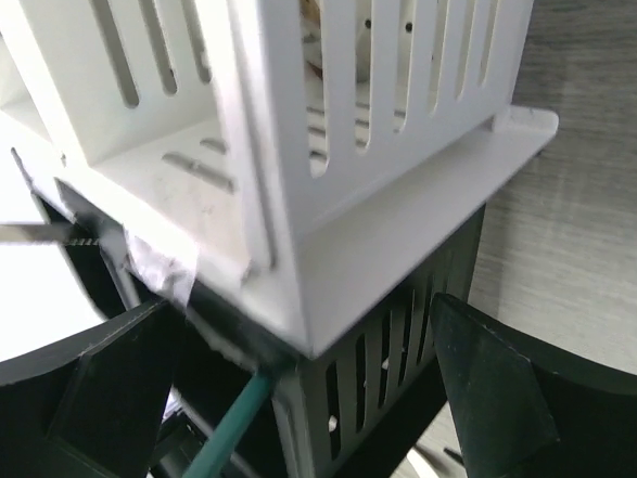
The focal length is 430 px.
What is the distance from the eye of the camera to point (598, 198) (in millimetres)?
153

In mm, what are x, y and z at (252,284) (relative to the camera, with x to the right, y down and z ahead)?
(-13, 9, 81)

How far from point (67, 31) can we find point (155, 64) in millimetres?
24

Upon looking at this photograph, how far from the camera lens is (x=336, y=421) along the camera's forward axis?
5.20 inches

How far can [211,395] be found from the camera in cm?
17.6

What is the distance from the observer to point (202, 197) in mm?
99

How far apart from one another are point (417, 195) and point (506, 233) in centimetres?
8.7

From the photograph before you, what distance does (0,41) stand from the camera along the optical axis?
0.525 ft

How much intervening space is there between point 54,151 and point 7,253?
0.59 meters

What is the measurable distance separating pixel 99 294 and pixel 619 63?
249 millimetres

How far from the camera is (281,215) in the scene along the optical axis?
0.220 ft

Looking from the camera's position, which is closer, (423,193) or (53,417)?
(53,417)

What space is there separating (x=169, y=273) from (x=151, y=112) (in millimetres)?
51

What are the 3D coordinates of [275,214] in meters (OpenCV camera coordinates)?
(-0.007, -0.004, 0.068)

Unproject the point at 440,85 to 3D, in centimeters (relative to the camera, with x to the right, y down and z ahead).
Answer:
(2.9, -3.7, 10.3)

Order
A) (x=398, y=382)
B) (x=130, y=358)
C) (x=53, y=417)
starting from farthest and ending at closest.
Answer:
1. (x=398, y=382)
2. (x=130, y=358)
3. (x=53, y=417)

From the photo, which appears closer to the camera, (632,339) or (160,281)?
(160,281)

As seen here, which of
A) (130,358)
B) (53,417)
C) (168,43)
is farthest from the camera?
(168,43)

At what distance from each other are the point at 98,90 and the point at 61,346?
6.9 centimetres

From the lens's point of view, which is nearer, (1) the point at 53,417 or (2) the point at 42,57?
(1) the point at 53,417

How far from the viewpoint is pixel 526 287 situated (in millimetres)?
191

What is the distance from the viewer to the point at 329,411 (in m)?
0.13

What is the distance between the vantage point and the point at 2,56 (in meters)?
0.16
